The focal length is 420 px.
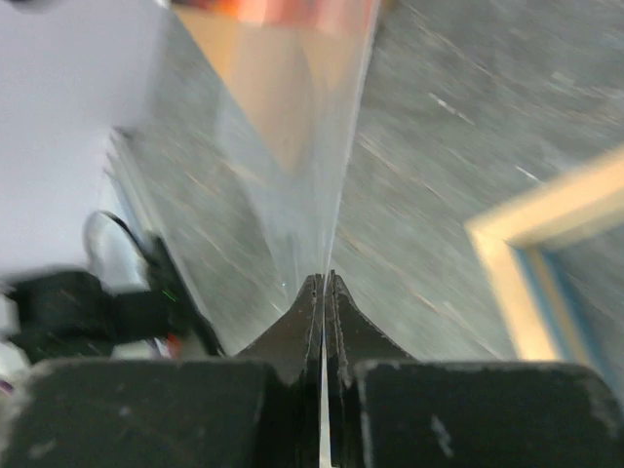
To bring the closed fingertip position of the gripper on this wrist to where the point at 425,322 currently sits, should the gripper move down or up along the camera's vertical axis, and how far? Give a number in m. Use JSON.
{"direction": "down", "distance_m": 0.030}

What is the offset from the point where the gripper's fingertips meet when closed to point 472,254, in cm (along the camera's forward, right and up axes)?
(5.3, 7.4, 0.7)

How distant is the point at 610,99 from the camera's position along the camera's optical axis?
155 mm

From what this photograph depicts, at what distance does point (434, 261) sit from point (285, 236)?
130 mm

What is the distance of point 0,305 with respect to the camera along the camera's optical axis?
0.372 metres

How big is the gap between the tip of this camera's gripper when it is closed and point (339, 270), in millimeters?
128

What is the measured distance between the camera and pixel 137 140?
576 millimetres

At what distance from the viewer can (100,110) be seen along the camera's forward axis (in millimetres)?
603

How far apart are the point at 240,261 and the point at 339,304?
0.908ft

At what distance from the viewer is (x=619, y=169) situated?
5.44 inches

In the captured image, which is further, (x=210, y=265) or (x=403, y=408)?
(x=210, y=265)

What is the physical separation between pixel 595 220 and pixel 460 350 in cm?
9.1

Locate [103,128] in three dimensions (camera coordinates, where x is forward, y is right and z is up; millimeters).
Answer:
(623, -301, 154)

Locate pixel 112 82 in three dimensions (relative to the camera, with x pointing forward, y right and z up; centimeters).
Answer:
(58.5, -27.1, 20.7)

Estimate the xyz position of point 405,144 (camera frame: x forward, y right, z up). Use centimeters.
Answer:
(23.2, 5.2, 4.9)

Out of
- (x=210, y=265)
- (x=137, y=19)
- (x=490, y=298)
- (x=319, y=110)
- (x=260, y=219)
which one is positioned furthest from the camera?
(x=137, y=19)

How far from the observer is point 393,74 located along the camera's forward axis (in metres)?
0.235

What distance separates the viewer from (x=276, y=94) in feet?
1.052

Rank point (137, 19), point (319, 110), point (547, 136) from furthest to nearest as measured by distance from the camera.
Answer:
point (137, 19) → point (319, 110) → point (547, 136)

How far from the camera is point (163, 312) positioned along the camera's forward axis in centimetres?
44.7

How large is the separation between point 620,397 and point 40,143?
68.4 centimetres

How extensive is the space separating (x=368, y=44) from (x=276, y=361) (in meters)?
0.224

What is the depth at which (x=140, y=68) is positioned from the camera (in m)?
0.580

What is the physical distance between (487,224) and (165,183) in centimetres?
41.6

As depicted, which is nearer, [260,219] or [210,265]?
[260,219]

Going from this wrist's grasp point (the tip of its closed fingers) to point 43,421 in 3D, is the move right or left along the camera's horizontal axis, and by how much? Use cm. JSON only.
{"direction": "left", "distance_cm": 2.4}
